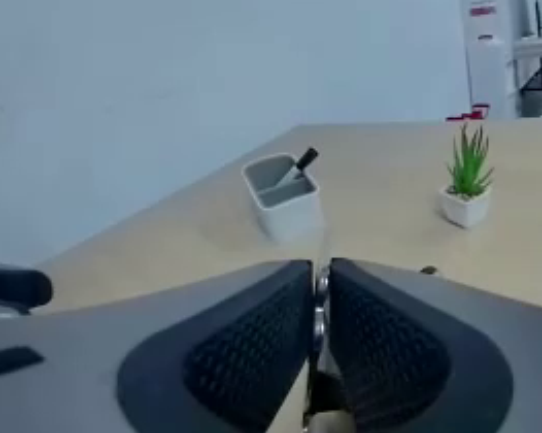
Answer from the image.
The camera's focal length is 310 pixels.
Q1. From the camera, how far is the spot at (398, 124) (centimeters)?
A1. about 79.9 centimeters

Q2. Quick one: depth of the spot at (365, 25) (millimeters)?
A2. about 1187 millimeters

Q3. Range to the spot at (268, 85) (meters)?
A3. about 1.010 meters

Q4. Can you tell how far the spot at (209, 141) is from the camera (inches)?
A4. about 37.6 inches

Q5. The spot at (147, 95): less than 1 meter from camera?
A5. yes

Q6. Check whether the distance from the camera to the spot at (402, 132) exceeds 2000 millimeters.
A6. no

